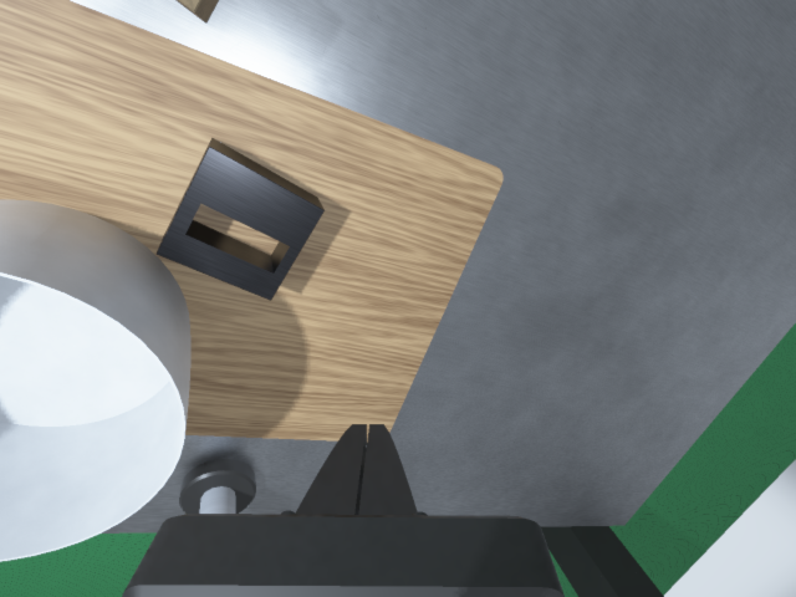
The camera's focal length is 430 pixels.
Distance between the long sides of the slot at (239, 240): 1.2 inches
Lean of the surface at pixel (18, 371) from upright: 90°
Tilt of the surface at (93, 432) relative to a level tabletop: 84°
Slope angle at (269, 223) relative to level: 0°
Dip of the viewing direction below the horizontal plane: 56°
